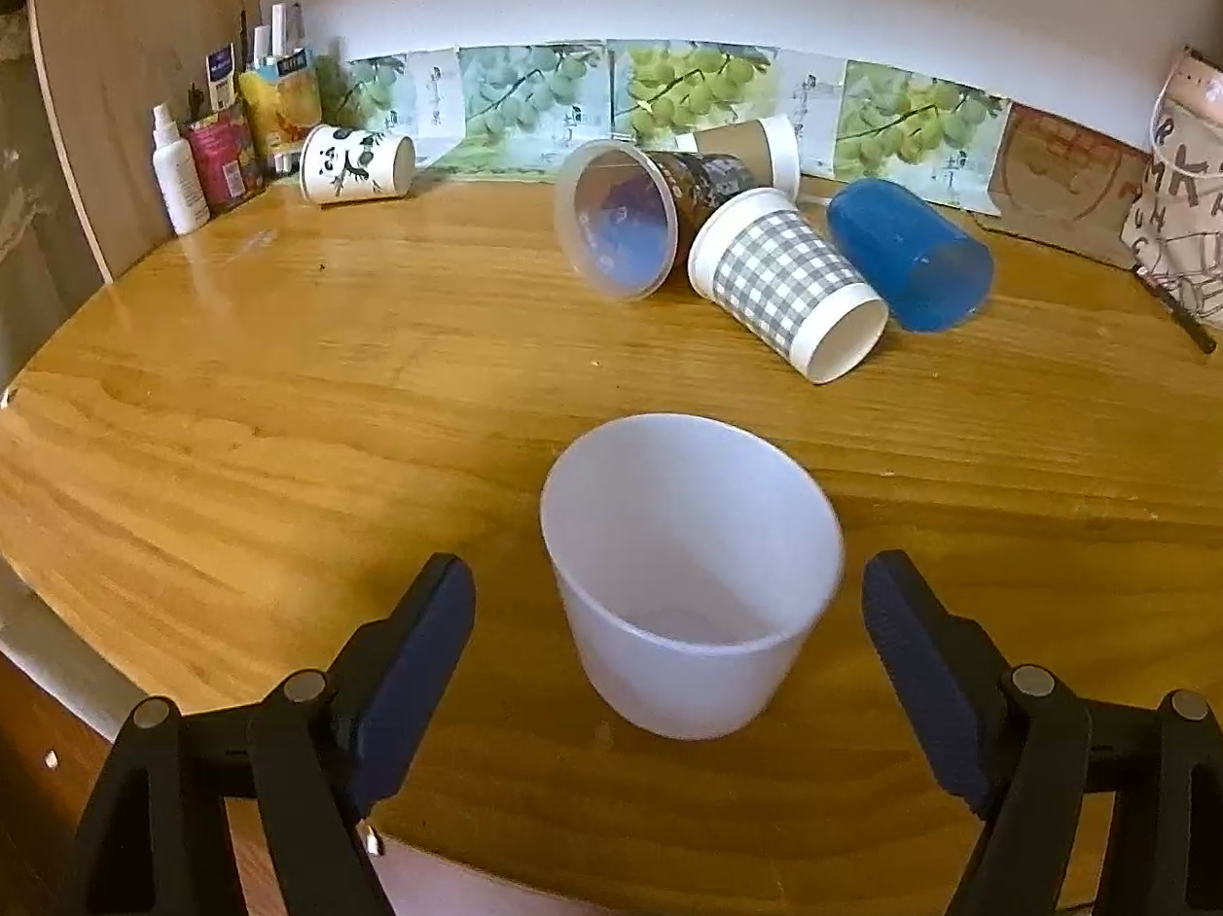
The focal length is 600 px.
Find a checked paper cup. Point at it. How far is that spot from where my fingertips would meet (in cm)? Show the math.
Where the fingertips would meet: at (676, 565), depth ≈ 12.9 cm
Checked paper cup: at (756, 258), depth ≈ 27.6 cm
Ahead = object depth - fingertip depth = 27.6 - 12.9 = 14.7 cm
Right of the fingertips ≈ 3.9 cm
Down from the fingertips ≈ -10.3 cm
Distance = √(ahead² + right² + down²) = √(14.7² + 3.9² + (-10.3)²) = 18.4 cm
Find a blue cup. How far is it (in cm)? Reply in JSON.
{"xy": [902, 245], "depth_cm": 30.3}
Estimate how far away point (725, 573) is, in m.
0.156
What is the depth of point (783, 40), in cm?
44.5
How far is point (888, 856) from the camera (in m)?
0.136
